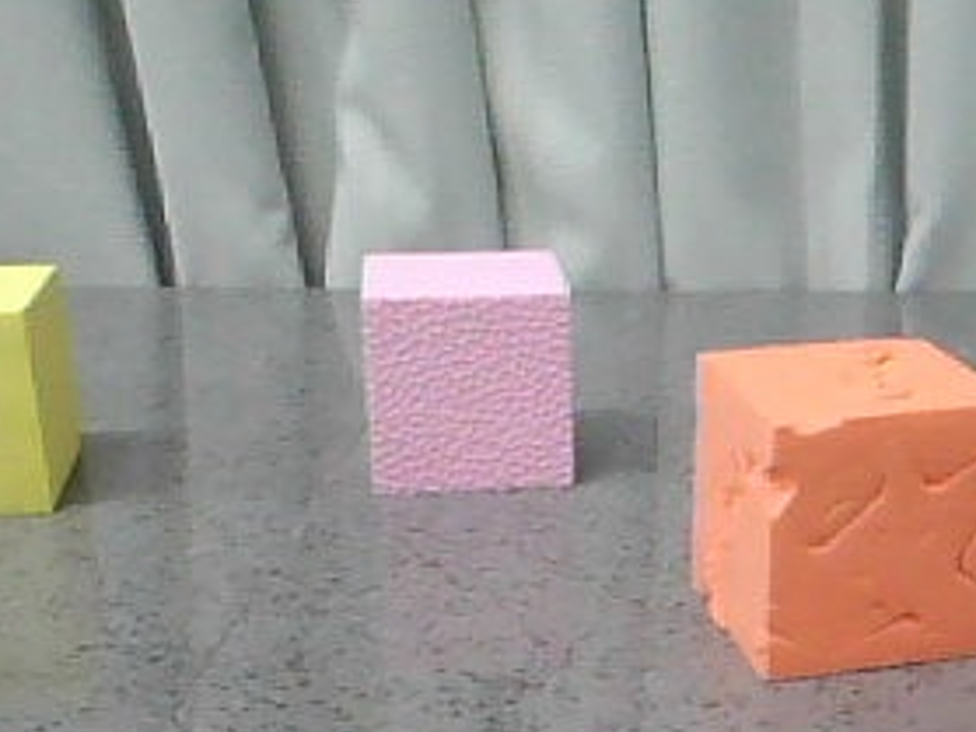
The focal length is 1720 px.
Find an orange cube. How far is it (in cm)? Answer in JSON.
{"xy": [862, 506], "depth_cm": 38.2}
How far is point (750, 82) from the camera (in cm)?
73.0
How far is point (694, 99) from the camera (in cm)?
72.9
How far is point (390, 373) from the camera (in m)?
0.50
